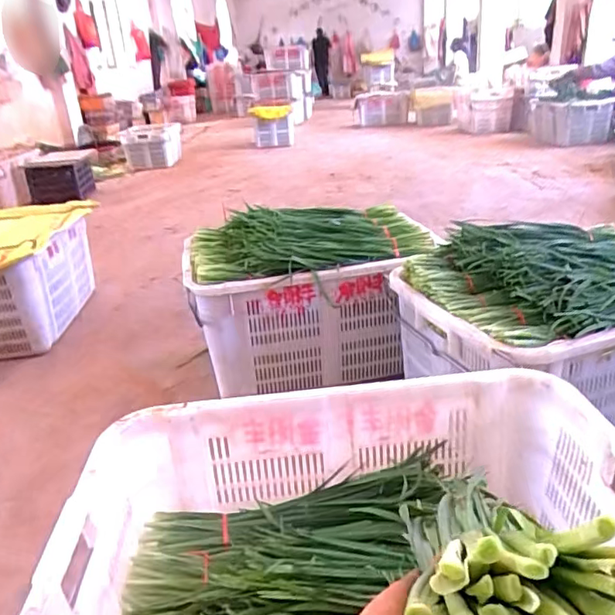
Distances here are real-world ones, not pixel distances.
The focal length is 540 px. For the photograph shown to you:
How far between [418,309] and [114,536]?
726mm

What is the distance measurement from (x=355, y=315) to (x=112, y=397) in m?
0.754

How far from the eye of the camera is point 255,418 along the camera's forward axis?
0.841 meters

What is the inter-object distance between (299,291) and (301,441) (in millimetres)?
559

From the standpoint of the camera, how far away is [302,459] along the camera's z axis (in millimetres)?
880

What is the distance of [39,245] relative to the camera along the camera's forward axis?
1737mm

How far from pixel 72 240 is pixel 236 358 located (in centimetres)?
103.6

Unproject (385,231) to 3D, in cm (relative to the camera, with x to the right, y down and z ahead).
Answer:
(23.4, -22.7, 161.1)

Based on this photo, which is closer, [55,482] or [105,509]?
[105,509]

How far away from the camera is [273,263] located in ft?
4.384

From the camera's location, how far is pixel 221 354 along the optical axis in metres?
1.443

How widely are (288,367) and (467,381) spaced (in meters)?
0.697

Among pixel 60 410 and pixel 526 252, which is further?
pixel 60 410

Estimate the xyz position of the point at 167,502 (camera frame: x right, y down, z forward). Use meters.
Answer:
(-0.219, 0.305, 0.858)

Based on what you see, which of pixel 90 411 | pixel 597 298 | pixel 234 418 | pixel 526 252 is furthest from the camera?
pixel 90 411

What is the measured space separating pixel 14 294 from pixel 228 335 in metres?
0.808

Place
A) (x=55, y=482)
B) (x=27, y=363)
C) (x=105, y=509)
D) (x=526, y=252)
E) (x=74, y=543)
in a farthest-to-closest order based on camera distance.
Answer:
1. (x=27, y=363)
2. (x=55, y=482)
3. (x=526, y=252)
4. (x=105, y=509)
5. (x=74, y=543)

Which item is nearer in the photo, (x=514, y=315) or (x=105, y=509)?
(x=105, y=509)

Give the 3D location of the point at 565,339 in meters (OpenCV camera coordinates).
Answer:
(0.451, 0.056, 0.943)

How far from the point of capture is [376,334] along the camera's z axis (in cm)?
149.2

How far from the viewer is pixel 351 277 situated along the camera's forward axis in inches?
53.85

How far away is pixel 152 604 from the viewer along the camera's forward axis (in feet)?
2.332

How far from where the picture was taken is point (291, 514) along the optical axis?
2.725 feet
